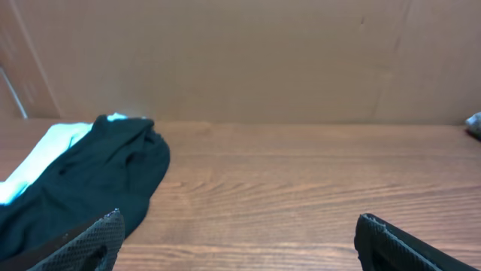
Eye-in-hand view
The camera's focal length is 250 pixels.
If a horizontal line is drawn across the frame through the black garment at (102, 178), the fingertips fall below it.
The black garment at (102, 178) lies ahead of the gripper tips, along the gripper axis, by 231 mm.
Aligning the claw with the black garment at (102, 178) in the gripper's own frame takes 211 mm left and 147 mm down.
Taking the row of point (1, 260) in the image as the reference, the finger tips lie above it.
